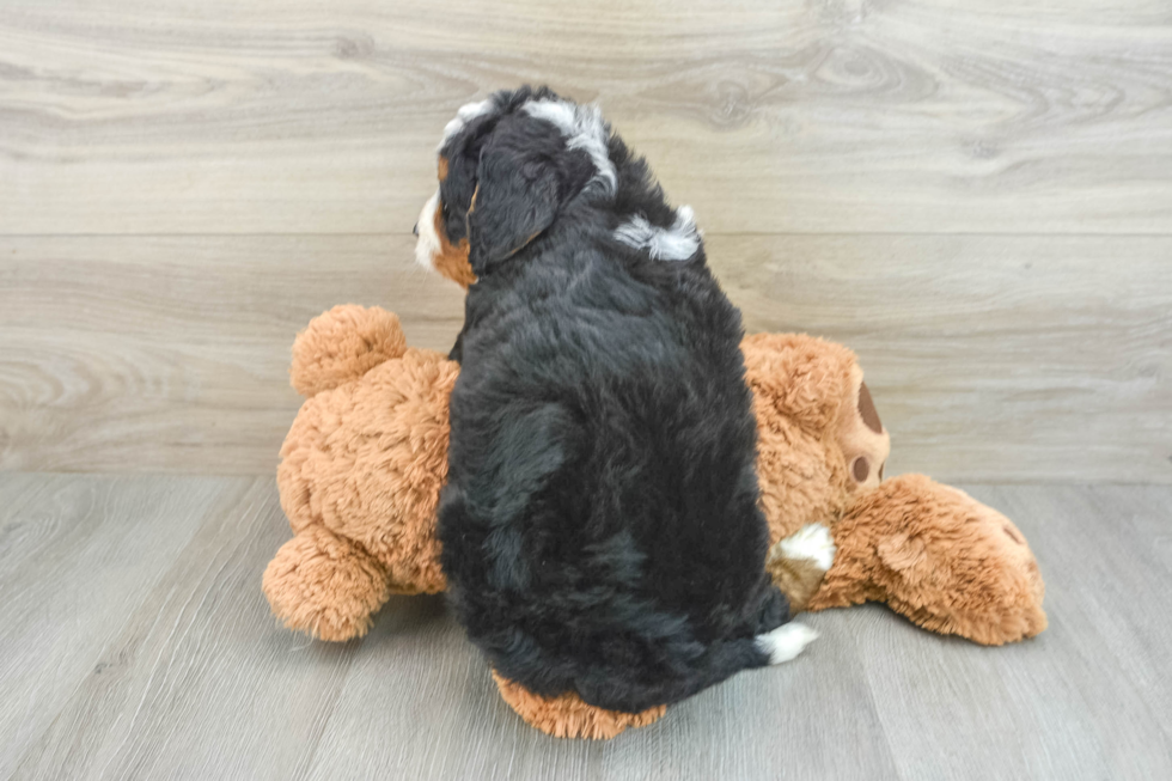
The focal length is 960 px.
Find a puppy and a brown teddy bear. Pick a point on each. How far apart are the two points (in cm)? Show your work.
Puppy: pixel (593, 418), depth: about 48.6 cm
Brown teddy bear: pixel (801, 484), depth: about 57.6 cm
Gap in the image plane: about 13.3 cm
Depth gap = 57.6 - 48.6 = 9.0 cm
Straight-line distance = sqrt(gap in the image plane^2 + depth gap^2) = sqrt(13.3^2 + 9.0^2) = 16.1 cm
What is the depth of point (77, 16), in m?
0.663
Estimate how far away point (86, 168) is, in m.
0.697
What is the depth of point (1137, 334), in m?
0.708
